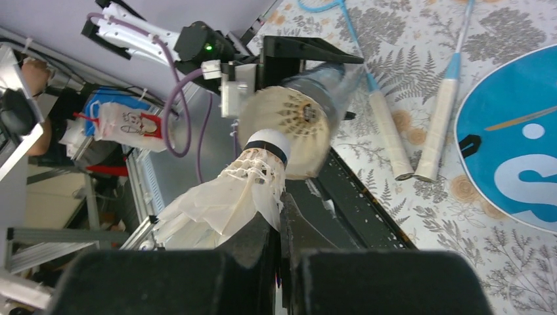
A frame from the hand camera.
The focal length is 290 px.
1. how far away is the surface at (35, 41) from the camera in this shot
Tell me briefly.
In this image, the depth of the surface at (35, 41) is roughly 0.625 meters.
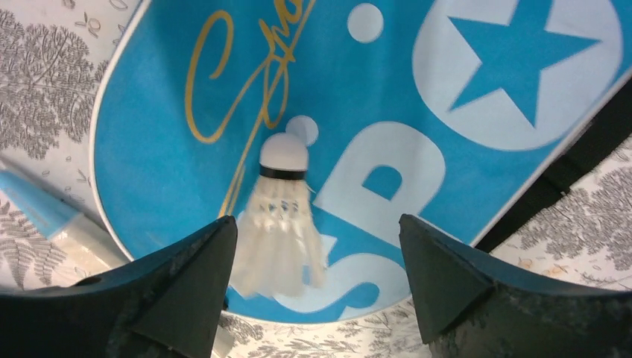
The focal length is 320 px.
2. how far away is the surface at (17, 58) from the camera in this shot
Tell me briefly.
In this image, the depth of the surface at (17, 58) is roughly 0.175 meters.
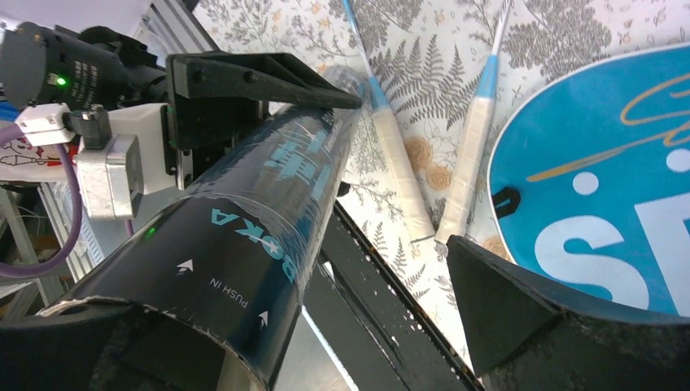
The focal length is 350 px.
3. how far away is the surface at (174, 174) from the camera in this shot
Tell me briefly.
In this image, the depth of the surface at (174, 174) is roughly 0.249 meters.
